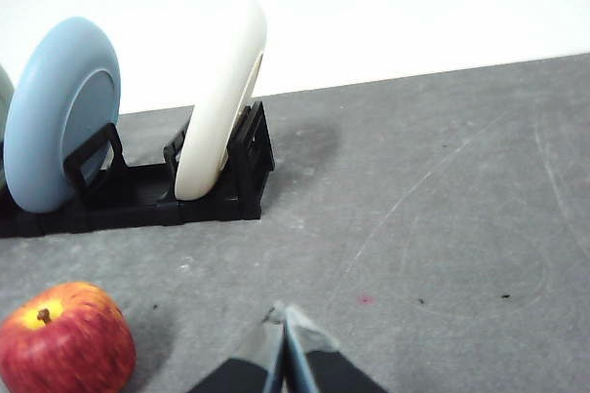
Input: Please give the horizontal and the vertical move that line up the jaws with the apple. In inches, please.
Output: Left 4.5 in / down 2.6 in.
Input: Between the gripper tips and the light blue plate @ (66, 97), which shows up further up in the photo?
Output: The light blue plate @ (66, 97).
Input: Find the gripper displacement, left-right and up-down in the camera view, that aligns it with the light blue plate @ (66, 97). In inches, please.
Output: Left 7.4 in / up 1.7 in.
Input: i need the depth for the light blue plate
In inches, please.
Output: Approximately 15.0 in.
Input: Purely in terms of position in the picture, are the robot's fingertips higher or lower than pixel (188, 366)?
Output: Higher.
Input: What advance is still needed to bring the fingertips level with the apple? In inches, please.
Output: Approximately 3.0 in.
